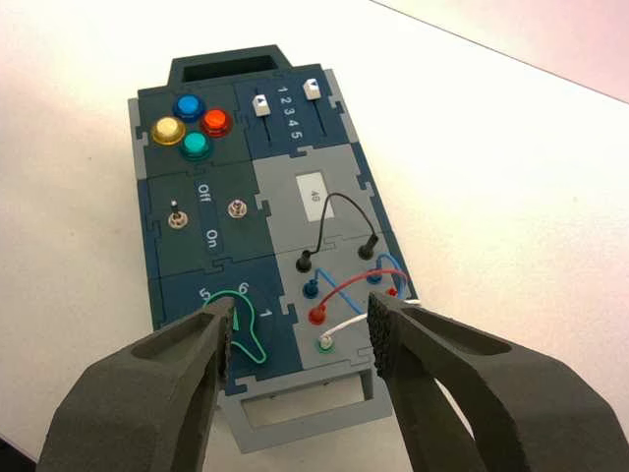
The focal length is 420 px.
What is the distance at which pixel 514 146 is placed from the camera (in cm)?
54.9

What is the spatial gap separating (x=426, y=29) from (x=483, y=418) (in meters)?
0.649

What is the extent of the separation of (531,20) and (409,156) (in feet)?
1.079

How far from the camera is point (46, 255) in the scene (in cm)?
42.2

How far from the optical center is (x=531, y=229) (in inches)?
19.74

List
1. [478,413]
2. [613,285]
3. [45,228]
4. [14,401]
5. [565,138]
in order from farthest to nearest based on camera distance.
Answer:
[565,138] → [613,285] → [45,228] → [14,401] → [478,413]

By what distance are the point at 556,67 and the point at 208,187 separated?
1.746 ft

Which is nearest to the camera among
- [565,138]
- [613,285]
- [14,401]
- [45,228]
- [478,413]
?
[478,413]

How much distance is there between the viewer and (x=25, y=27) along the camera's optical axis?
544 millimetres

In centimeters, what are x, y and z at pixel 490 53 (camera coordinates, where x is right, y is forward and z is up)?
(24.9, 61.4, 26.0)

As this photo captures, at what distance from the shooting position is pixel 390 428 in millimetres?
398

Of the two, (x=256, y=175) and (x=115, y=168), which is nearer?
(x=256, y=175)

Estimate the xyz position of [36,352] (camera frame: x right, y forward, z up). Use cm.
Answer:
(-27.1, 38.4, -11.4)

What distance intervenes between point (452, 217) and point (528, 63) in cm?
28.9

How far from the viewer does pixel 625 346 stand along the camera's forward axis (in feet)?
1.504

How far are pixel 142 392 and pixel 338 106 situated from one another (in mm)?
399

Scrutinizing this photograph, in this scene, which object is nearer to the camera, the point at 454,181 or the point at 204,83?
the point at 204,83

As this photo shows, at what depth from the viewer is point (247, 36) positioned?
22.68 inches

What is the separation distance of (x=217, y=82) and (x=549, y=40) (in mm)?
503

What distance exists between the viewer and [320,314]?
33.8 centimetres

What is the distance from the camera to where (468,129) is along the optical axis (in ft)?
1.811

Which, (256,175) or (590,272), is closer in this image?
(256,175)

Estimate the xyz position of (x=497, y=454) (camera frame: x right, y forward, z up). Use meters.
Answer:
(0.032, 0.076, -0.039)
